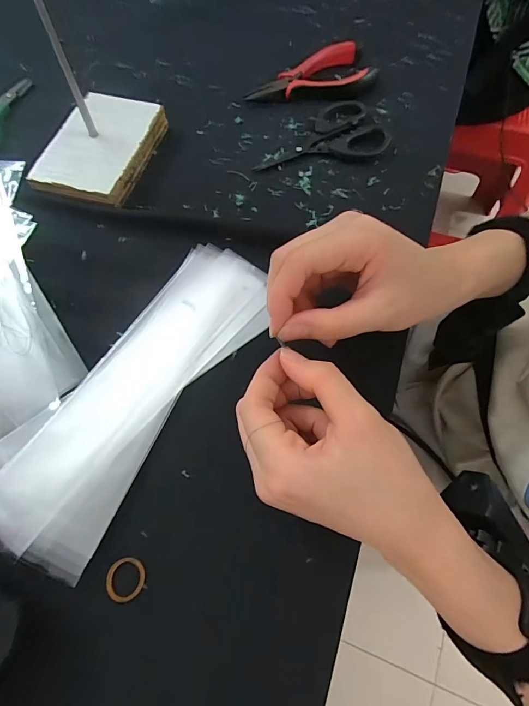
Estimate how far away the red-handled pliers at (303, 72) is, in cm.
33.3
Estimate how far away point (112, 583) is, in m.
0.192
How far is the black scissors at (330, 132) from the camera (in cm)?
31.3
